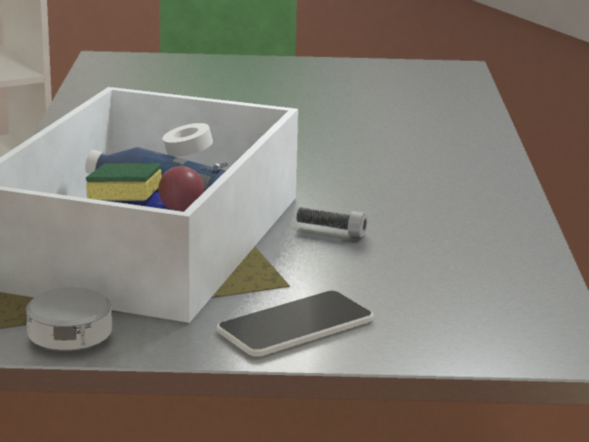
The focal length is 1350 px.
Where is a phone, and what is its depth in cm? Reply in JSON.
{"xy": [294, 323], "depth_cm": 139.4}
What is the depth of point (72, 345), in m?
1.334
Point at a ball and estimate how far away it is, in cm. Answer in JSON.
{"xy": [179, 188], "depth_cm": 148.7}
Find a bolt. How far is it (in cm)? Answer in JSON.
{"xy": [335, 220], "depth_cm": 162.9}
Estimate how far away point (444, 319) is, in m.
1.429
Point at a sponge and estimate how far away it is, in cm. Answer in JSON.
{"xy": [123, 181], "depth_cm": 146.9}
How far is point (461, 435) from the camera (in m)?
2.413
